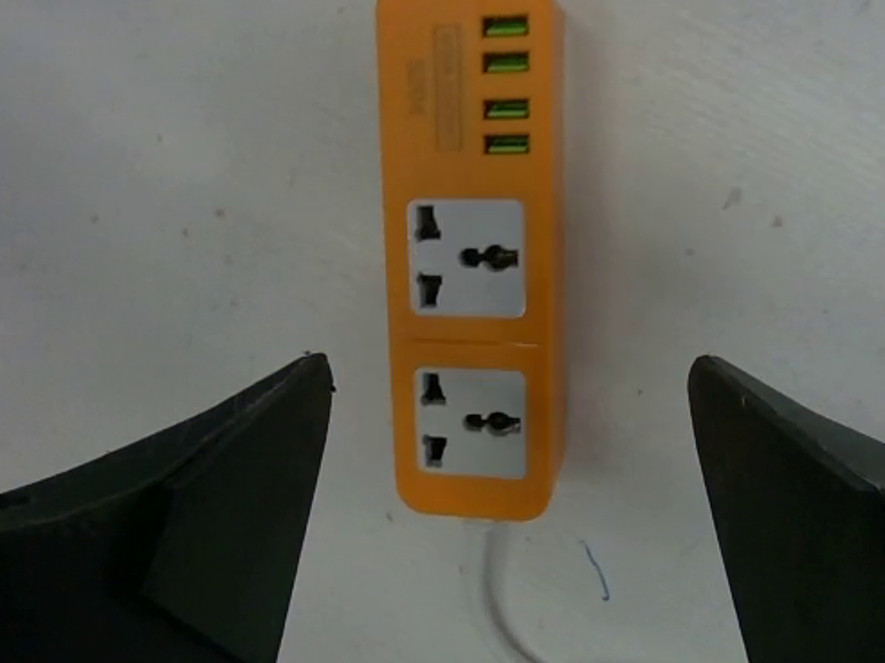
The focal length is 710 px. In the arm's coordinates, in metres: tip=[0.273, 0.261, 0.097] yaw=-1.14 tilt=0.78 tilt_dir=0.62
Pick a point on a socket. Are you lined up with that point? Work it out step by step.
Socket: at (467, 242)
Spot straight below the gripper: (544, 330)
Error right in the image ≈ -0.021 m
Error up in the image ≈ 0.025 m
Image right, in the arm's axes = (cos(yaw), sin(yaw)) = (cos(-1.14), sin(-1.14)) = (0.418, -0.909)
Image up, in the arm's axes = (-sin(yaw), cos(yaw)) = (0.909, 0.418)
Move = error right × image right + error up × image up = -0.021 × (0.418, -0.909) + 0.025 × (0.909, 0.418) = (0.014, 0.030) m
Goal = tip + move = (0.273, 0.261) + (0.014, 0.030) = (0.287, 0.291) m
Distance to move = √(0.014² + 0.030²) = 0.033 m
Lined up (within 0.02 m)? 0.033 ≥ 0.02, so no
